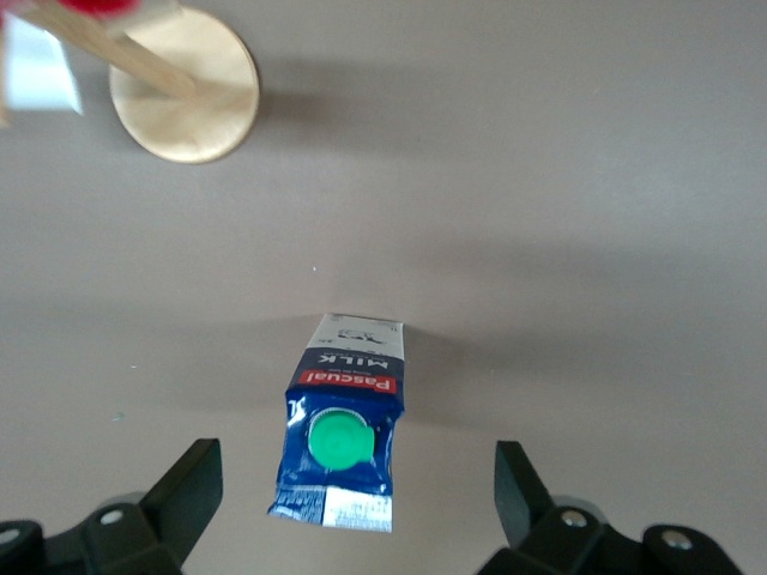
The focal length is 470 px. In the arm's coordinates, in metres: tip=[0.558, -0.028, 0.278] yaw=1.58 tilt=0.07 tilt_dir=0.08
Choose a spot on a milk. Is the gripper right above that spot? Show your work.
Milk: at (342, 437)
Spot straight below the gripper: (375, 311)
Gap right in the image ~ -0.014 m
Gap up in the image ~ -0.032 m
Image right, in the arm's axes = (cos(yaw), sin(yaw)) = (cos(1.58), sin(1.58)) = (-0.009, 1.000)
Image up, in the arm's axes = (-sin(yaw), cos(yaw)) = (-1.000, -0.009)
Move = gap right * image right + gap up * image up = -0.014 * (-0.009, 1.000) + (-0.032) * (-1.000, -0.009) = (0.032, -0.014) m
New position = tip + move = (0.558, -0.028) + (0.032, -0.014) = (0.590, -0.042) m
Length of the move = sqrt(0.032**2 + (-0.014)**2) = 0.035 m
Lined up (within 0.02 m)? 0.035 >= 0.02, so no
